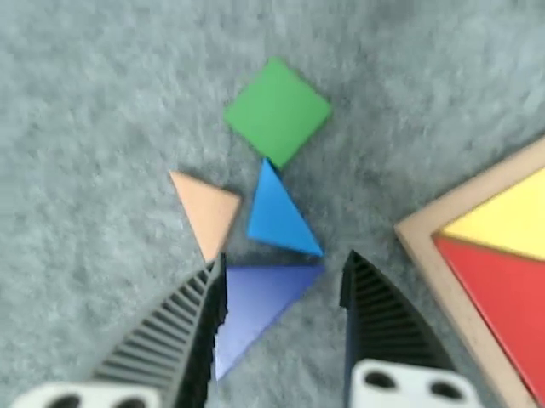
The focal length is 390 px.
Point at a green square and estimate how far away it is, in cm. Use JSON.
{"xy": [277, 111], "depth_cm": 15.1}
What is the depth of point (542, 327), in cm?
13.8
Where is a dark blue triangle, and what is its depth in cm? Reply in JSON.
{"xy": [255, 302], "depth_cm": 14.6}
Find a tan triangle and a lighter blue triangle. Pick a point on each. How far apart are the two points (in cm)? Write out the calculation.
Tan triangle: pixel (209, 212), depth ≈ 15.1 cm
Lighter blue triangle: pixel (277, 212), depth ≈ 14.9 cm
Gap across the image ≈ 2.6 cm
Depth gap = 15.1 − 14.9 = 0.2 cm
Distance = √(gap across the image² + depth gap²) = √(2.6² + 0.2²) = 2.6 cm
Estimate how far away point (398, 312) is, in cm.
9.8
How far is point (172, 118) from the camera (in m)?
0.164
